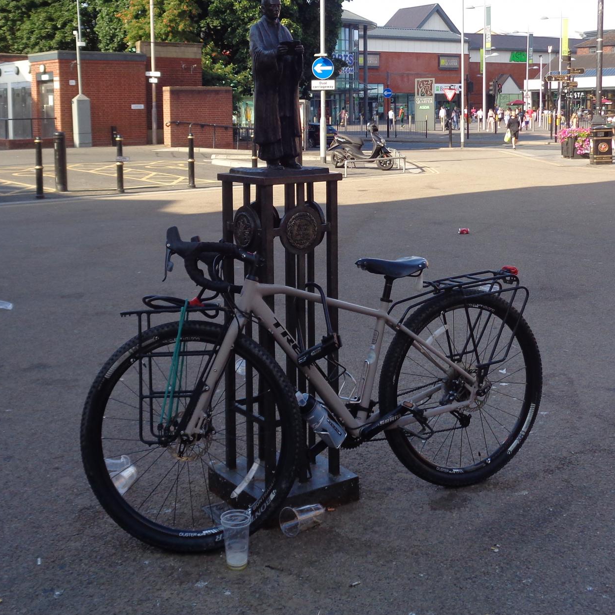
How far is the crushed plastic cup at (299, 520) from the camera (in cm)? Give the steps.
Edge pixels: (278, 520), (325, 514)
Actual span: about 18.5 cm
Span in the image = sqrt((325 - 278)^2 + (520 - 514)^2) = 47 px
Focal length: about 920 px
Depth = focal length * actual span / span in the image = 920 * 18.5 / 47 = 362.1 cm
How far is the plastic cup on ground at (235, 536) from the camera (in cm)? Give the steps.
Edge pixels: (235, 509), (235, 570)
Actual span: about 22.0 cm
Span in the image = 570 - 509 = 61 px
Depth = focal length * actual span / span in the image = 920 * 22.0 / 61 = 331.8 cm
